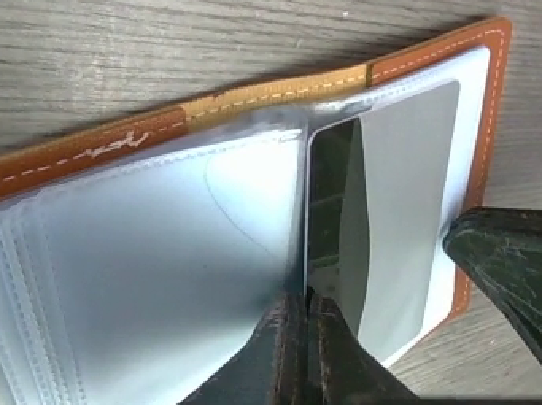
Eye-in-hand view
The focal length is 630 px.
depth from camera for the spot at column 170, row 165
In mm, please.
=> 118
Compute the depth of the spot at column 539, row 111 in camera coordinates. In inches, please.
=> 8.0
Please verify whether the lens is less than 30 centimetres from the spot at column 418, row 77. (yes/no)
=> Yes.
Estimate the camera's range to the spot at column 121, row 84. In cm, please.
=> 11.5
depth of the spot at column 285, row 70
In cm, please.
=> 13.5
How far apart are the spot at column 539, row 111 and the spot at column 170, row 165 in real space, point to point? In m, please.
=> 0.139
